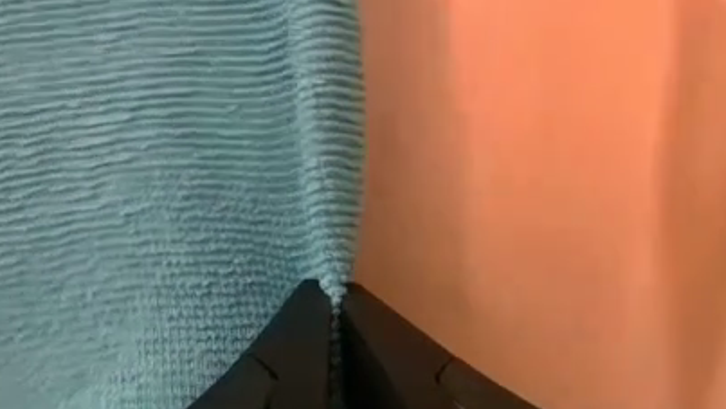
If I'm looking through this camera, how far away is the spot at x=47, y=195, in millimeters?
105 mm
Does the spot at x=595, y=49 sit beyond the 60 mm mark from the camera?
yes
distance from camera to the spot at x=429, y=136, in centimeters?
12.6 cm
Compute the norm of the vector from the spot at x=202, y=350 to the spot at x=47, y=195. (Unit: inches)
1.7 in
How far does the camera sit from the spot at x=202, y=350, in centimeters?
10.6 cm
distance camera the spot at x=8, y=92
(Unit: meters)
0.104 m
